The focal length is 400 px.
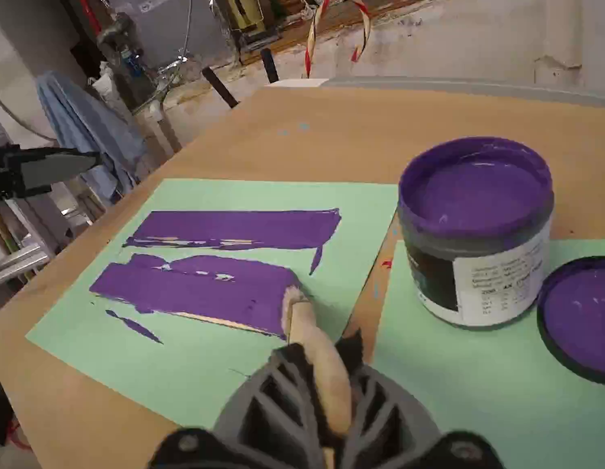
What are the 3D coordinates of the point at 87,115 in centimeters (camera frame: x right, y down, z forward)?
(-60.4, -33.6, 108.3)

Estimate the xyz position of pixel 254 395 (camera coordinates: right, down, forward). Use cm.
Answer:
(-1.2, 3.9, 9.4)

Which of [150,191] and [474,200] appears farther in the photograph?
[150,191]

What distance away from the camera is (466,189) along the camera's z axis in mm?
191

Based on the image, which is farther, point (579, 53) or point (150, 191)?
point (579, 53)

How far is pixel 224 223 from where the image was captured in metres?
0.350

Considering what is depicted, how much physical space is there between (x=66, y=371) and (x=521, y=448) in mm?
307

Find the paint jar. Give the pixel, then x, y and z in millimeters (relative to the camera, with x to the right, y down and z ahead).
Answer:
[475, 233], at (70, -1, 156)

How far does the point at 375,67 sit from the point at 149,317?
1346 millimetres

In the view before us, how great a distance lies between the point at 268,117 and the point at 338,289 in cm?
29.8

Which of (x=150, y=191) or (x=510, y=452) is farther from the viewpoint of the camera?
(x=150, y=191)

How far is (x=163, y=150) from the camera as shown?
1.456 meters

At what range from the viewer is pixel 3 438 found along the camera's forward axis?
1.289 metres

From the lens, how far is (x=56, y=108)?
1042 mm

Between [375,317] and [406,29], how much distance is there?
1374 millimetres

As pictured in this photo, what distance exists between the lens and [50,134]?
135.2 cm

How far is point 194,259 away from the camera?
32.8 cm

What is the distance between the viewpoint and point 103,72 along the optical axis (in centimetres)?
139.8
